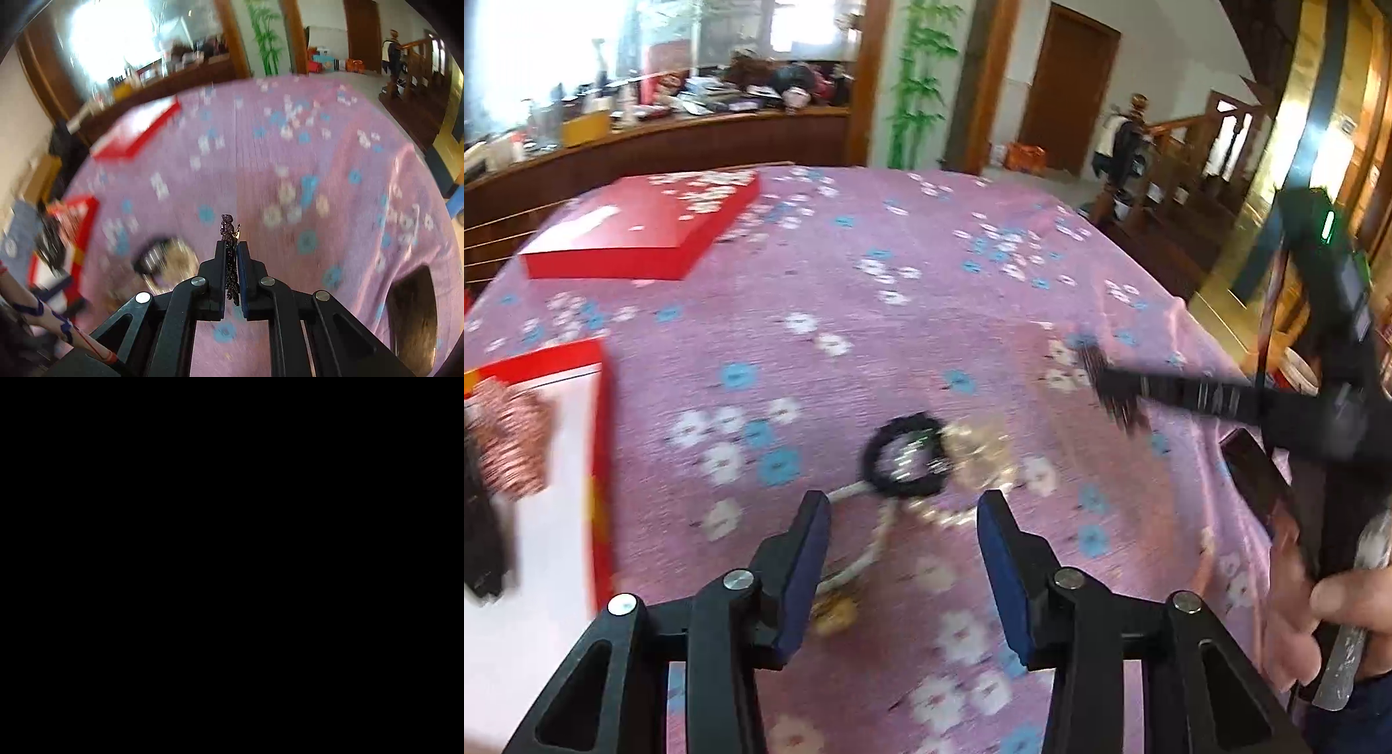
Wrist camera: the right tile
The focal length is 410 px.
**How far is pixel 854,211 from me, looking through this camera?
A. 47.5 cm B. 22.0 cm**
A

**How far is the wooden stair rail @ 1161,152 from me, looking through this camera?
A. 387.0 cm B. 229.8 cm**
B

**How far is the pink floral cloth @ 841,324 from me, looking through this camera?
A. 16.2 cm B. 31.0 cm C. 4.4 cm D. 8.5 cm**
B

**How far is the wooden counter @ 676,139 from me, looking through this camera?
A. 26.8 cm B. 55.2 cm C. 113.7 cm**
B

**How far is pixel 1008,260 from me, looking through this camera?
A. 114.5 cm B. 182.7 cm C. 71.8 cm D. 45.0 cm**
D

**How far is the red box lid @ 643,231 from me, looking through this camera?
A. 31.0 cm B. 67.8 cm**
A

